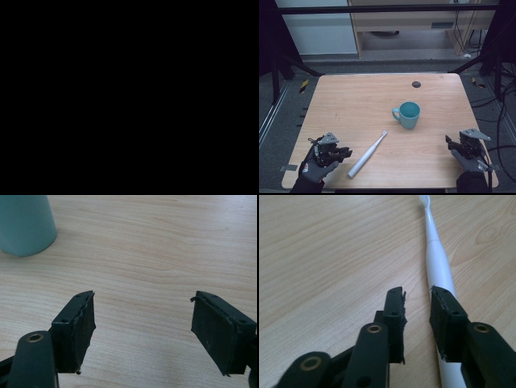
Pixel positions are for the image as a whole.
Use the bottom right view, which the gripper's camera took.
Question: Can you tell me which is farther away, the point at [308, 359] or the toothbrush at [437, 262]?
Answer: the toothbrush at [437, 262]

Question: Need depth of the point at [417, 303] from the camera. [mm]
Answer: 177 millimeters

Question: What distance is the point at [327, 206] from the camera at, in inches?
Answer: 8.6 inches

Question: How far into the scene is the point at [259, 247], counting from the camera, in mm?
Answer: 186 millimeters

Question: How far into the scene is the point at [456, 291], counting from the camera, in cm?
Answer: 18.7 centimeters

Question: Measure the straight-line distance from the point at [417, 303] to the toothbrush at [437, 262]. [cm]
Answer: 4.6 centimeters

